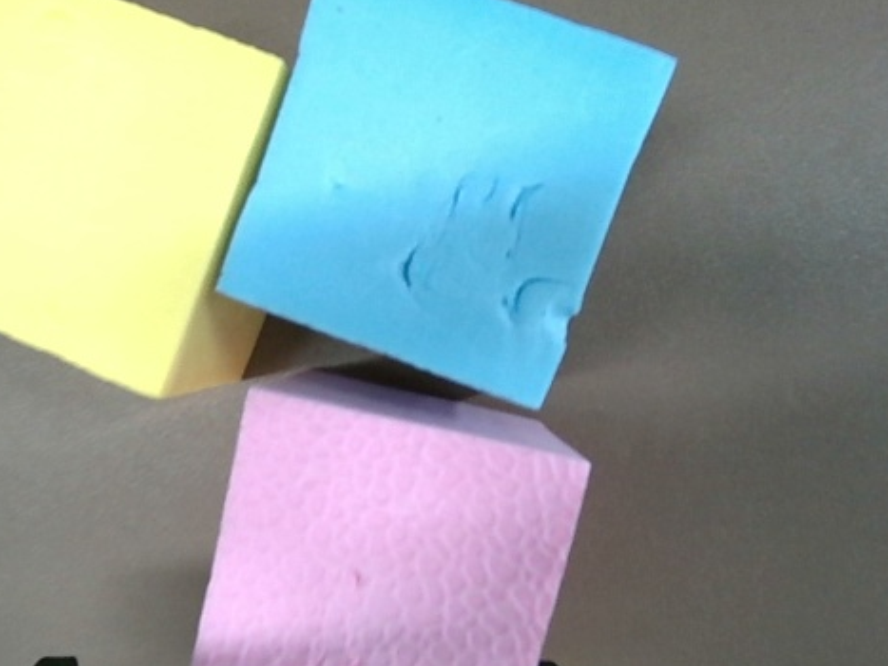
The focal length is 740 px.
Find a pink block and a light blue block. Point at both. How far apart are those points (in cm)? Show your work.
Pink block: pixel (400, 528), depth ≈ 12.7 cm
Light blue block: pixel (459, 134), depth ≈ 12.2 cm
Difference in the image plane ≈ 6.7 cm
Depth difference = 12.7 - 12.2 = 0.5 cm
Total distance = √(difference in the image plane² + depth difference²) = √(6.7² + 0.5²) = 6.7 cm
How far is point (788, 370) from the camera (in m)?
0.18
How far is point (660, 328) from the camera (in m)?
0.18
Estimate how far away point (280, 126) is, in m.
0.12
